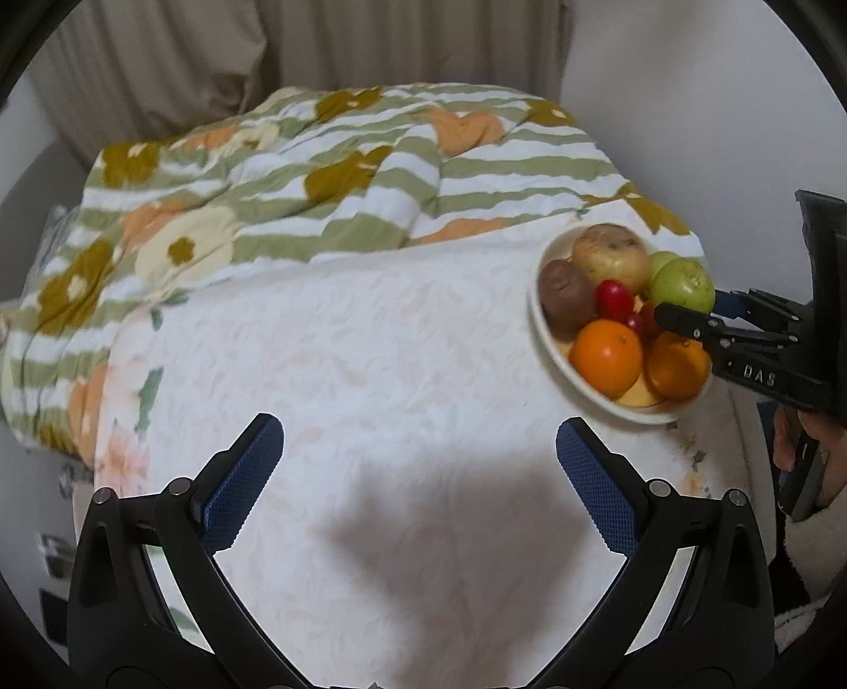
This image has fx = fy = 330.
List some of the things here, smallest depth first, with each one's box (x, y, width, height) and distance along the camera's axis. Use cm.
- orange fruit: [645, 332, 66, 69]; 19.0 cm
- white bowl: [529, 223, 183, 202]; 19.3 cm
- orange fruit: [570, 319, 73, 80]; 19.6 cm
- small red fruit: [596, 280, 38, 42]; 20.7 cm
- brown round fruit: [538, 260, 58, 74]; 21.2 cm
- small red fruit: [638, 300, 24, 40]; 21.8 cm
- small red fruit: [623, 313, 23, 26]; 22.1 cm
- brown round fruit: [572, 224, 79, 71]; 22.4 cm
- striped floral blanket: [0, 84, 688, 381]; 61.9 cm

